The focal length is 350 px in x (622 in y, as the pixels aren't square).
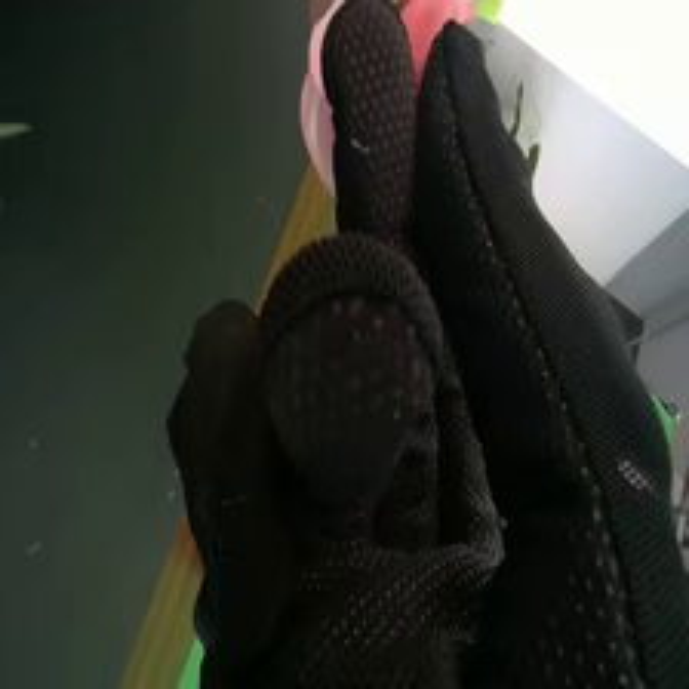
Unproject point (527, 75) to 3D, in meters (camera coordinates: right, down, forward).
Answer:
(1.304, -1.090, 2.504)

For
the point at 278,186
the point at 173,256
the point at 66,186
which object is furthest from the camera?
the point at 278,186

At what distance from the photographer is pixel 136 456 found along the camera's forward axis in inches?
7.14

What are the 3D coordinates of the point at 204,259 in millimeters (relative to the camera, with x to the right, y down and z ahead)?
(-78, -25, 189)

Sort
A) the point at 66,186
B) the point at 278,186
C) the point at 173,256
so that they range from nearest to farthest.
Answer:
the point at 66,186
the point at 173,256
the point at 278,186

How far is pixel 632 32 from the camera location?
222.2cm

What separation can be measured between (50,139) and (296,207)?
7.39 inches

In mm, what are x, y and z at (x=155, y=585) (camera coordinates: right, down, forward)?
(-134, 95, 239)

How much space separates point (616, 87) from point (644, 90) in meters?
0.15

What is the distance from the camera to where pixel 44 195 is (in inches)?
4.20

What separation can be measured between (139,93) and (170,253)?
0.05 m

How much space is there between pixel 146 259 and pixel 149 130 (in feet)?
0.11

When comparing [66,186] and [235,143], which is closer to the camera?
[66,186]

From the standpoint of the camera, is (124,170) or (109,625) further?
(109,625)

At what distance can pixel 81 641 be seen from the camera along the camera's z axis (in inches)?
7.13

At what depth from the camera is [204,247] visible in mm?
187

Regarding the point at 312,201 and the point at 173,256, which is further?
the point at 312,201

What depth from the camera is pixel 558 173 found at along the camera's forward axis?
2.67 meters

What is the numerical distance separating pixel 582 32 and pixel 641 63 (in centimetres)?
36.8

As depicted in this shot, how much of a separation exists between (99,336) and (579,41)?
3.03 m

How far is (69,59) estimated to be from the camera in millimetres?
103

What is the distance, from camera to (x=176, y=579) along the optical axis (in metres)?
0.27

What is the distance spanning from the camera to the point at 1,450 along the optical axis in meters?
0.12
